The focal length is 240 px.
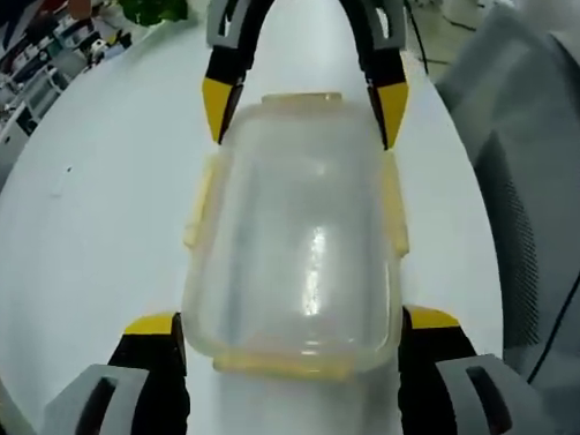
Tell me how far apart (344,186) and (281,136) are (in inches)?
3.26

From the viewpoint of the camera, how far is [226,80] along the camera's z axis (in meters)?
0.13

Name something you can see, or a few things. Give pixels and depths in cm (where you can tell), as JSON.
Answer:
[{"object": "white table", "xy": [87, 222], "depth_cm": 24.0}, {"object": "container", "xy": [300, 245], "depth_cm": 20.3}, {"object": "yellow latch", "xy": [294, 361]}]

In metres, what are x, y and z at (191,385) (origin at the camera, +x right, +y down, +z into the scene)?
(-0.078, 0.139, 0.153)

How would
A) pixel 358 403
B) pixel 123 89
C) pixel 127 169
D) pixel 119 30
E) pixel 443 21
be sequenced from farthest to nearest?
pixel 443 21 > pixel 119 30 > pixel 123 89 > pixel 127 169 > pixel 358 403

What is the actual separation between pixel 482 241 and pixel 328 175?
165 mm

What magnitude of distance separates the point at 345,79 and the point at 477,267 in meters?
0.28

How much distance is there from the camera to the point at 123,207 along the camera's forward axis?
9.45 inches

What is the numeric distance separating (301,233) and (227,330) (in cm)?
10.0

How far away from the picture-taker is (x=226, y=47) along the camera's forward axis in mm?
119

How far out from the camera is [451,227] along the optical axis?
0.605 ft

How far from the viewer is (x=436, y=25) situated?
1922 millimetres

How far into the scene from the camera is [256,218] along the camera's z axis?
0.22 m

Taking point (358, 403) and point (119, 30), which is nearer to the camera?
point (358, 403)

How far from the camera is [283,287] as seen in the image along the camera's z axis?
186 millimetres

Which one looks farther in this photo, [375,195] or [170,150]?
[170,150]

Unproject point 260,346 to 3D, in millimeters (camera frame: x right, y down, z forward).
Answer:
(-21, 94, 159)

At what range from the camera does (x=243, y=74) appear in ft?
0.44
